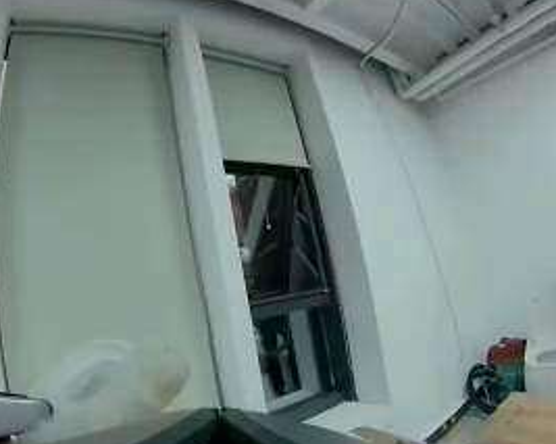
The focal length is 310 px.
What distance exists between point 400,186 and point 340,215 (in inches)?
23.35

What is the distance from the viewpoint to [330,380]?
1792 millimetres

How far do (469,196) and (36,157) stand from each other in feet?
9.618

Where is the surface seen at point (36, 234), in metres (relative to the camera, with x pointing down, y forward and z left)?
(0.024, 0.978, 0.895)

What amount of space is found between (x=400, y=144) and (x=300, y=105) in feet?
2.633

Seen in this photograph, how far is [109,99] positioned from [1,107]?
48.7 cm

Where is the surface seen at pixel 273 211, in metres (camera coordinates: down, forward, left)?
(-0.066, 1.976, 0.025)

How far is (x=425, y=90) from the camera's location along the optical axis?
248.9cm

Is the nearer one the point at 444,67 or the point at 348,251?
the point at 348,251

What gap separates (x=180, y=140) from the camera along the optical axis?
142.2cm

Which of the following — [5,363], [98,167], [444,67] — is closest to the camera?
[5,363]

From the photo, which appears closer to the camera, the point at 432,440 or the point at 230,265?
the point at 230,265

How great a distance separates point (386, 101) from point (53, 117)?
2.206 meters

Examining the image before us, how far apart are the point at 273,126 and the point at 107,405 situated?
181.4cm

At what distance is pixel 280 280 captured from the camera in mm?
1907

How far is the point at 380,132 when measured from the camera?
7.085 feet

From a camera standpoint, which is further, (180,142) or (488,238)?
(488,238)

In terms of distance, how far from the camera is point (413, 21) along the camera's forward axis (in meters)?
2.225

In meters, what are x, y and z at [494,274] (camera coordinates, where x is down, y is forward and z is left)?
(0.366, 2.338, -1.740)

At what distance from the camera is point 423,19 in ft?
7.263

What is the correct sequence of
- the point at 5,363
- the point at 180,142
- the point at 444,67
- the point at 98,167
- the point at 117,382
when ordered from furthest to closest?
the point at 444,67 → the point at 180,142 → the point at 98,167 → the point at 5,363 → the point at 117,382

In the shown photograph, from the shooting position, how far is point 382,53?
2.277 m

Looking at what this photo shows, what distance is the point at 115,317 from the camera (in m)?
1.051
